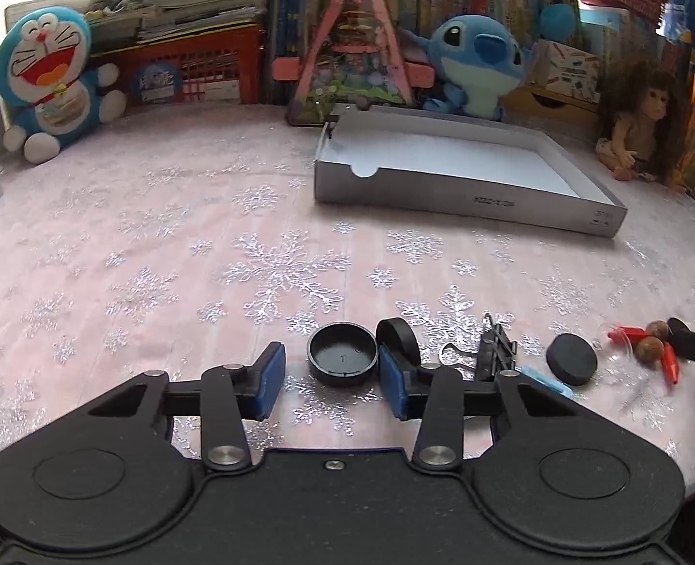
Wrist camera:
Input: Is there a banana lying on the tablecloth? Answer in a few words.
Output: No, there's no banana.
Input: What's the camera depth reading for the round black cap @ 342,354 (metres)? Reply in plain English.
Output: The round black cap @ 342,354 appears at a camera distance of 0.165 meters.
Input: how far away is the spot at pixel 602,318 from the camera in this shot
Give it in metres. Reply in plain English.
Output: The estimated depth of the spot at pixel 602,318 from the camera is 0.207 meters.
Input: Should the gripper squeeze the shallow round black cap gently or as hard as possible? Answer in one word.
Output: Gently
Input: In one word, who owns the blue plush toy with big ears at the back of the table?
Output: Unknown
